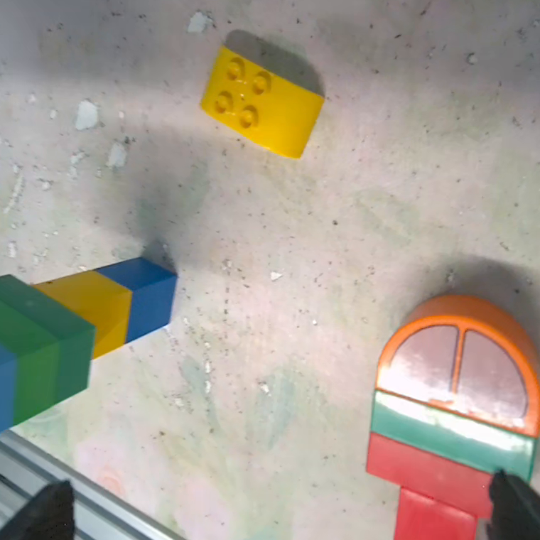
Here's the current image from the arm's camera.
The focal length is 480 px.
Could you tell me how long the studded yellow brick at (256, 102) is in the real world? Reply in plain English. It's about 2 in long.
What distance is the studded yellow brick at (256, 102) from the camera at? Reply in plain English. Estimated at 9 in.
